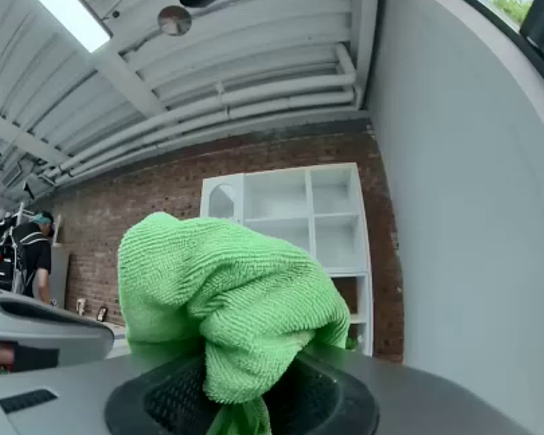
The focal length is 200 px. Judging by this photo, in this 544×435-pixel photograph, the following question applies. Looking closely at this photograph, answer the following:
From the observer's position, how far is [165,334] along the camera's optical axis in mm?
77

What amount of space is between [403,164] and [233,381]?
1.523 metres

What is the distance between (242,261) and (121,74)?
2.131m

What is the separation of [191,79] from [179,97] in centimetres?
22.8

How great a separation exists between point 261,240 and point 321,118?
6.450 ft

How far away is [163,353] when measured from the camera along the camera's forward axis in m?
0.064

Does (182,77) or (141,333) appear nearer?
(141,333)

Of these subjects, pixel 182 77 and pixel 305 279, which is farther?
pixel 182 77

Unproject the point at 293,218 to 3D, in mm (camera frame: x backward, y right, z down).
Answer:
(-1210, 129, 3)

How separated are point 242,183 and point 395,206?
1111 millimetres

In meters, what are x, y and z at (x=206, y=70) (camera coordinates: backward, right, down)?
(-1.546, -0.550, -1.326)

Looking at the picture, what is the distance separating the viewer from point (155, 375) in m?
0.049

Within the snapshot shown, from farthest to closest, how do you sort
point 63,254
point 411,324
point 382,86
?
1. point 63,254
2. point 382,86
3. point 411,324

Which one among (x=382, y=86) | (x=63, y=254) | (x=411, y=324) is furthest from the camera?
(x=63, y=254)

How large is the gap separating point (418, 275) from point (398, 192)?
58.5 cm

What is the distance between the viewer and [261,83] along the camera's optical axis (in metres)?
1.696

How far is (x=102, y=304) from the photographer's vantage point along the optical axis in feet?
5.030

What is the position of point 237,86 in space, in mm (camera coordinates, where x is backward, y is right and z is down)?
(-1695, -297, -1218)

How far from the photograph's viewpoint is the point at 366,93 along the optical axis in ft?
5.415

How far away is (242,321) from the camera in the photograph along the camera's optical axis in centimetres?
6.9

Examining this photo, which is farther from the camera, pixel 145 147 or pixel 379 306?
pixel 145 147

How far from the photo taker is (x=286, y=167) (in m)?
1.673

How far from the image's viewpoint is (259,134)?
1839 mm
